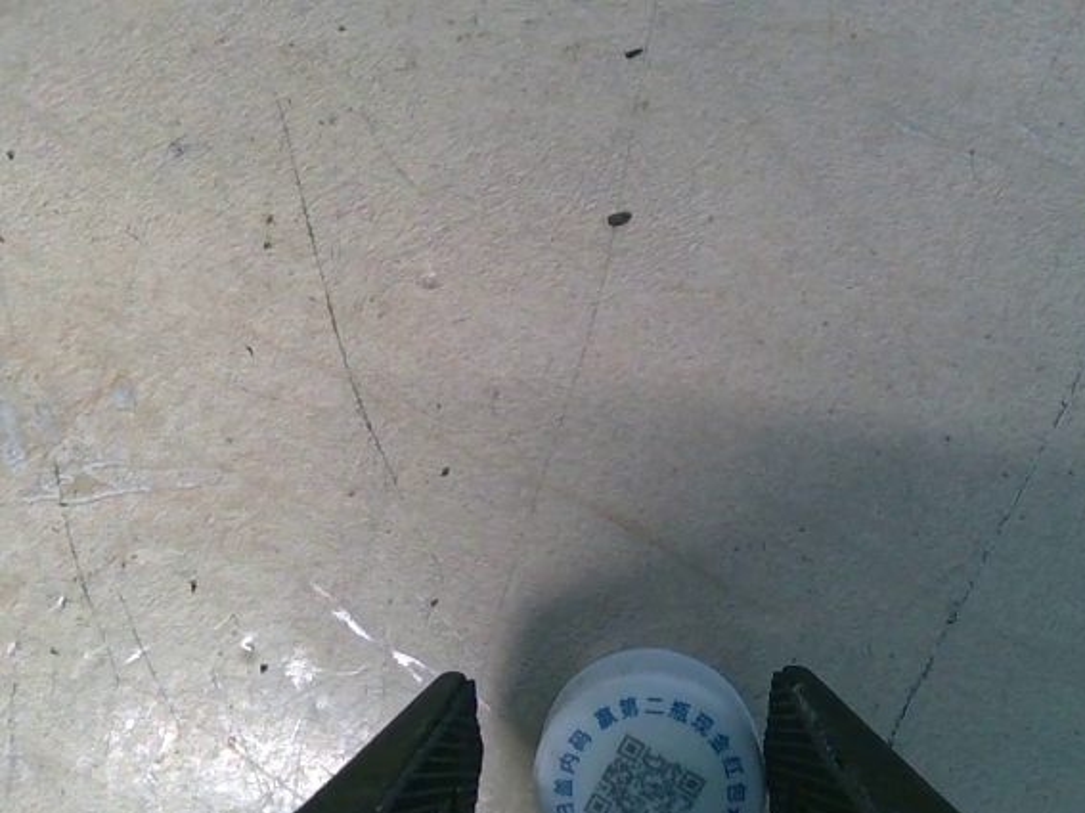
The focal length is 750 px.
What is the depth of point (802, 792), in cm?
8.0
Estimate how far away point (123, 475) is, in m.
0.111
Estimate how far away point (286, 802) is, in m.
0.107
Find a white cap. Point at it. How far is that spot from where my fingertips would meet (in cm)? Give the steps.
Where the fingertips would meet: pixel (624, 710), depth ≈ 9.6 cm
White cap: pixel (647, 756), depth ≈ 9.1 cm
Forward = object depth - fingertip depth = 9.1 - 9.6 = -0.5 cm
Right of the fingertips ≈ 0.3 cm
Down from the fingertips ≈ 0.4 cm
Straight-line distance = √(forward² + right² + down²) = √((-0.5)² + 0.3² + 0.4²) = 0.7 cm
